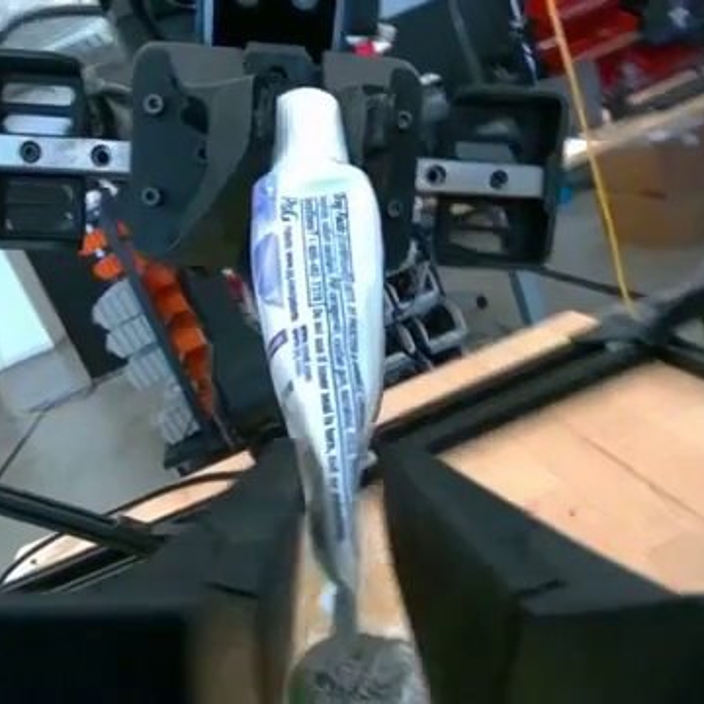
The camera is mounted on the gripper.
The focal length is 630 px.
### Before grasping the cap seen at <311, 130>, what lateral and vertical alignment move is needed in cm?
0.5 cm left and 5.4 cm up

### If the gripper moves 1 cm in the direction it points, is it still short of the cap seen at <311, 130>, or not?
yes

